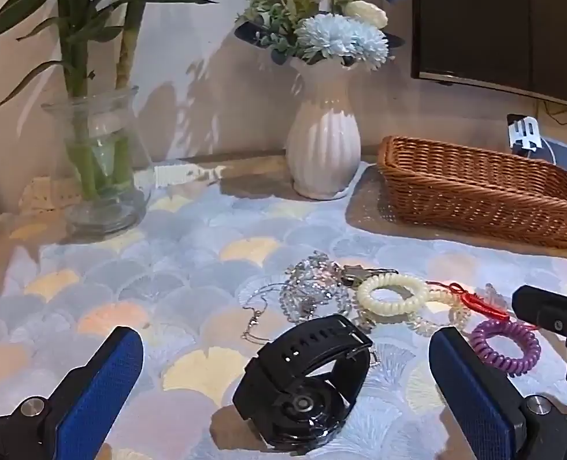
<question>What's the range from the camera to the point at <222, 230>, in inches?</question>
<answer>14.8 in</answer>
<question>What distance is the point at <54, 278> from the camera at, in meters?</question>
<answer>0.288 m</answer>
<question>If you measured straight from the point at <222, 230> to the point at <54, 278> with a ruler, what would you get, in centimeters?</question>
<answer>18.3 cm</answer>
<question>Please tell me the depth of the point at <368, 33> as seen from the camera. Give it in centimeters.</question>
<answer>35.0 cm</answer>
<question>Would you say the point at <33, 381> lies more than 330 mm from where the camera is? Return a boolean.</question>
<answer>false</answer>
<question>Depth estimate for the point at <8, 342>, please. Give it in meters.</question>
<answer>0.207 m</answer>
